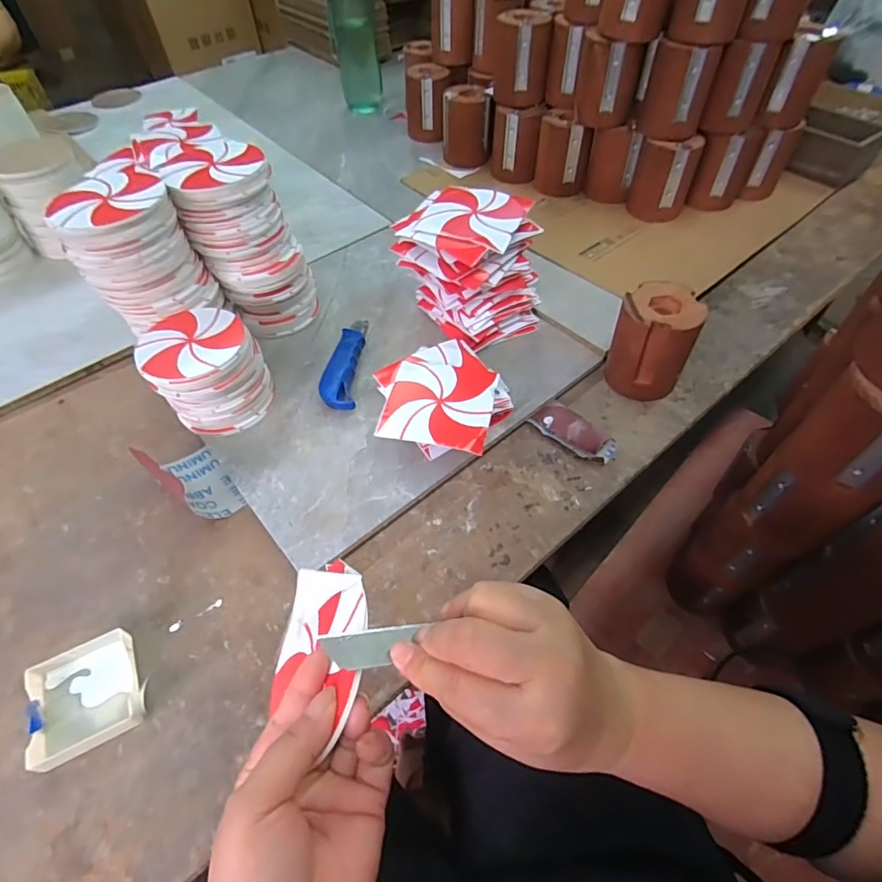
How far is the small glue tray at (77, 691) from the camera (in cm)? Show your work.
Edges: (25, 748), (145, 692)
Real size across the view ~ 10.1 cm
Size in the image = sqrt((145 - 25)**2 + (748 - 692)**2) = 132 px
Focal length ~ 500 px
Depth = focal length * real size / size in the image = 500 * 10.1 / 132 = 38.3 cm
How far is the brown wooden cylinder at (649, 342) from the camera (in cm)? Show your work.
Edges: (676, 284), (623, 396)
Real size across the view ~ 13.2 cm
Size in the image = sqrt((676 - 623)**2 + (396 - 284)**2) = 124 px
Depth = focal length * real size / size in the image = 500 * 13.2 / 124 = 53.2 cm
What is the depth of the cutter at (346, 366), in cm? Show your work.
Edges: (356, 322), (342, 411)
Real size across the view ~ 10.2 cm
Size in the image = sqrt((356 - 342)**2 + (411 - 322)**2) = 90 px
Depth = focal length * real size / size in the image = 500 * 10.2 / 90 = 56.7 cm
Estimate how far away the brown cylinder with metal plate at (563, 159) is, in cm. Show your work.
Edges: (568, 111), (558, 197)
Real size across the view ~ 13.3 cm
Size in the image = sqrt((568 - 558)**2 + (197 - 111)**2) = 87 px
Depth = focal length * real size / size in the image = 500 * 13.3 / 87 = 76.4 cm
